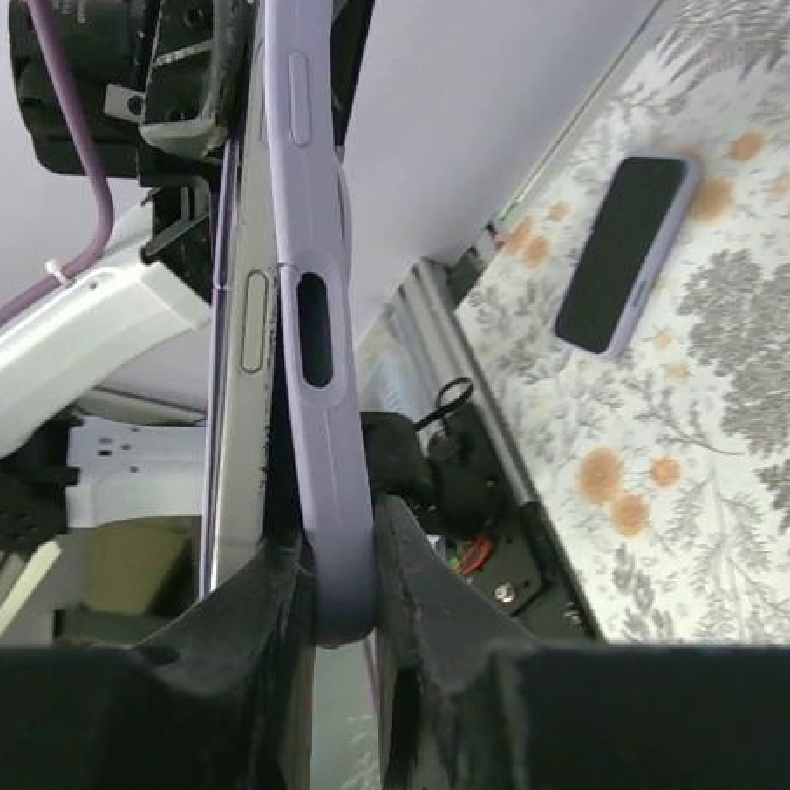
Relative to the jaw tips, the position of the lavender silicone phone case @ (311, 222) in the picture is higher.
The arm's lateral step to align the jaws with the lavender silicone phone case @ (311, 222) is 0.006 metres left.
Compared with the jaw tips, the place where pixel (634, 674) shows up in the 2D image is lower.
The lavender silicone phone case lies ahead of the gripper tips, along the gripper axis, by 0.023 metres.
